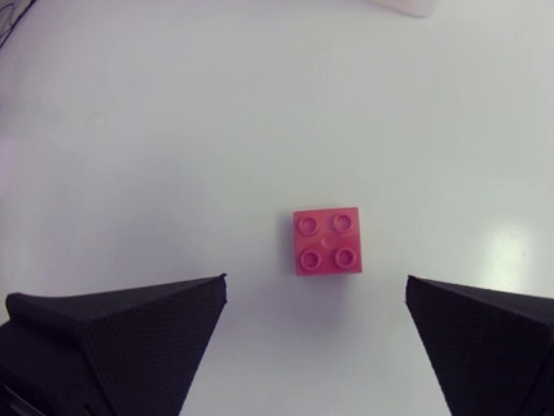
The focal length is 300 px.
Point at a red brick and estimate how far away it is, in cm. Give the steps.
Location: (330, 242)
Opposite edges: (294, 243), (360, 239)
Size in the image = √((360 - 294)² + (243 - 239)²) = 66 px
True size ≈ 3.1 cm
Distance = focal length · true size / size in the image = 300 · 3.1 / 66 = 14.1 cm
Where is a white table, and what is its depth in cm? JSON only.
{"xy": [526, 144], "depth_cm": 15.6}
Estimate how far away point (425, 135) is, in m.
0.163
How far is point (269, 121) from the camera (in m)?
0.173
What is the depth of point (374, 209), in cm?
15.8
